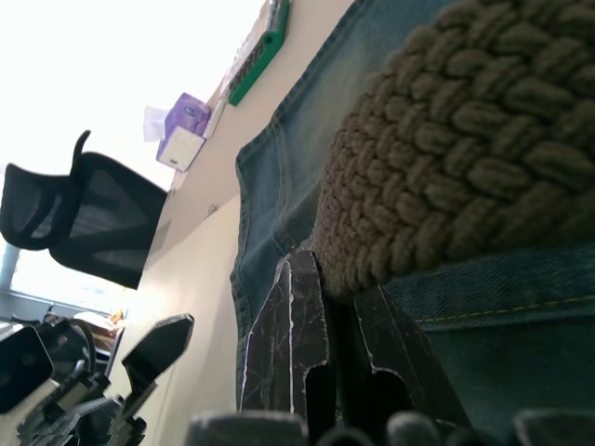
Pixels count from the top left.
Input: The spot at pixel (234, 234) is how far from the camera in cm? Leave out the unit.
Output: 37.3
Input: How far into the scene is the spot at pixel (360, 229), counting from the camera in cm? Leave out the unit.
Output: 6.4
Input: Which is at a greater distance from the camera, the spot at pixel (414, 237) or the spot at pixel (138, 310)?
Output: spot at pixel (138, 310)
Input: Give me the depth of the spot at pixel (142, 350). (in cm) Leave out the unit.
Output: 24.9
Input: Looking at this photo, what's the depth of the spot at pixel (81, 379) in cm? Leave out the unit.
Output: 23.3
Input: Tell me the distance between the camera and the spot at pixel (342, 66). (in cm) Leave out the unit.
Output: 29.3
